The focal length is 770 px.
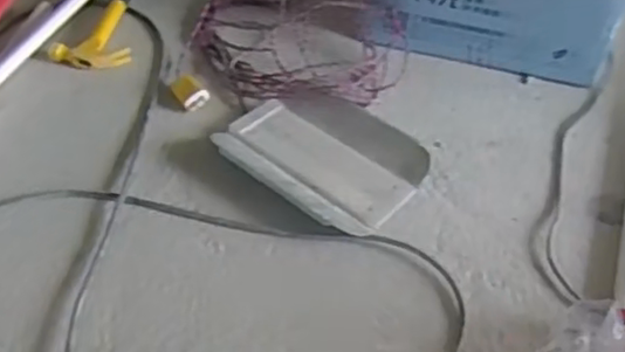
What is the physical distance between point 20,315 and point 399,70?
0.60 metres

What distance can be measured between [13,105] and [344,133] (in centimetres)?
42.2

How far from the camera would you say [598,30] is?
1.08m

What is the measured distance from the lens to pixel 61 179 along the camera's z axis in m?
0.97

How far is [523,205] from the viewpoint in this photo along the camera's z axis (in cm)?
94.9

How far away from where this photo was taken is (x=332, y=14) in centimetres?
110.8

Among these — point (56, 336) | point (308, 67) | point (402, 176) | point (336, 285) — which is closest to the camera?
point (56, 336)

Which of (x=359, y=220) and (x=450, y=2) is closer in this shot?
(x=359, y=220)

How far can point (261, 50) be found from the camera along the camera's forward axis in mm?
1094

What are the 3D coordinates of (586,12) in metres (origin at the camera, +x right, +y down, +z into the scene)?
(0.383, -0.229, 1.062)

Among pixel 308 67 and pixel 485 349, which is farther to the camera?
pixel 308 67

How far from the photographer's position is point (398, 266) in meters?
0.86

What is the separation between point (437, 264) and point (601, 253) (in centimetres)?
19.8

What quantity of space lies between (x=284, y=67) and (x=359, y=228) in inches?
11.40

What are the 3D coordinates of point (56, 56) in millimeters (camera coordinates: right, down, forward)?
(-346, -162, 1046)

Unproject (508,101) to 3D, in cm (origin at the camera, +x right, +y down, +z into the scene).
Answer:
(28.6, -10.9, 111.5)

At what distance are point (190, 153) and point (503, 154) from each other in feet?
1.35

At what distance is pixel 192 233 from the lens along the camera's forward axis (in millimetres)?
864

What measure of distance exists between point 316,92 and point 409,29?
0.21 metres

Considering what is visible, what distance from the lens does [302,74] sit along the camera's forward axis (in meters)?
1.04

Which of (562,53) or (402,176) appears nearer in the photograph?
(402,176)

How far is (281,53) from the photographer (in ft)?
3.56

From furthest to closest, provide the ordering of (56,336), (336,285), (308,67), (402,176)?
(308,67), (402,176), (336,285), (56,336)
